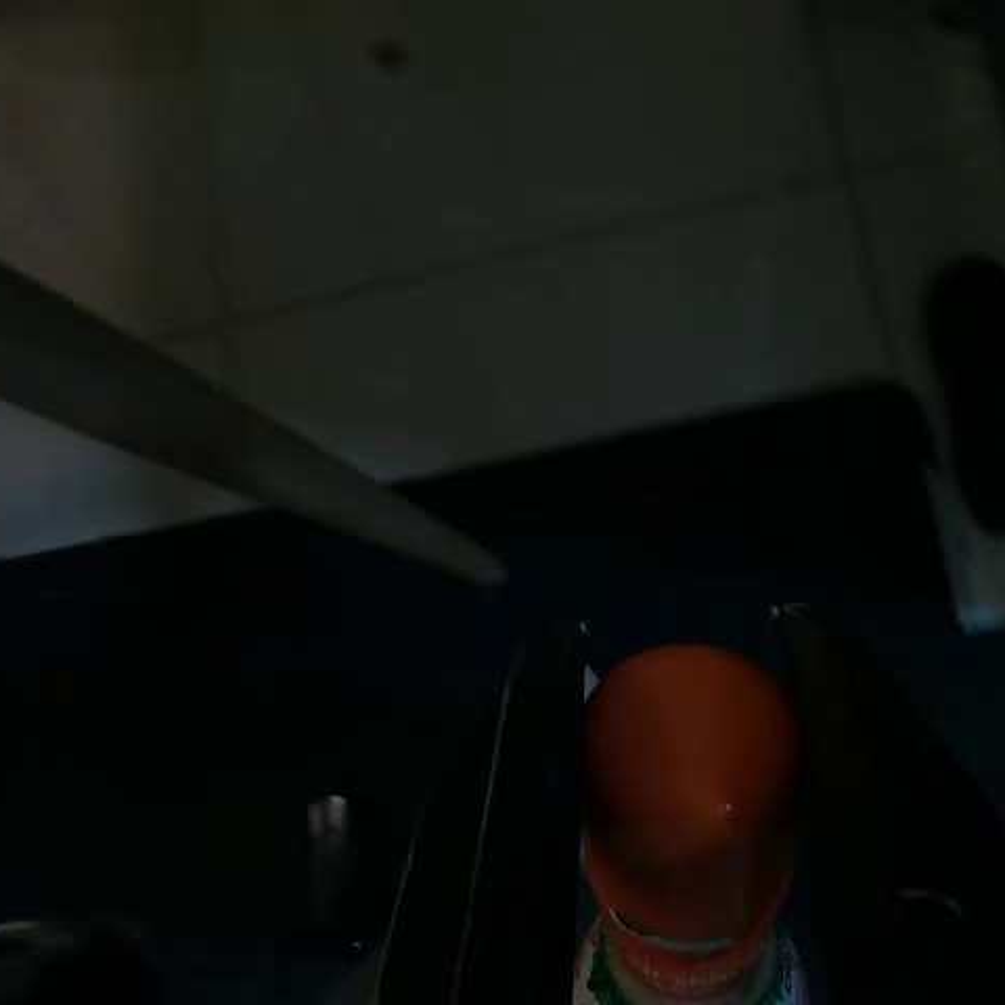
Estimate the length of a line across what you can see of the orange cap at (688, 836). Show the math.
Real span ≈ 3.1 cm
Edges: (687, 941), (692, 645)
Apparent span = √((692 − 687)² + (941 − 645)²) = 296 px
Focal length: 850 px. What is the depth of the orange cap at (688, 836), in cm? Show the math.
Distance from the camera = focal length × real span ÷ apparent span = 850 × 3.1 ÷ 296 = 8.9 cm
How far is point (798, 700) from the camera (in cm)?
9.1
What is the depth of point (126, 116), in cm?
90.6
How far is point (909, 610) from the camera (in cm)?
62.5
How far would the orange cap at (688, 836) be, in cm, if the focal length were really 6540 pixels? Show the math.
Distance from the camera = focal length × real span ÷ apparent span = 6540 × 3.1 ÷ 296 = 68.5 cm
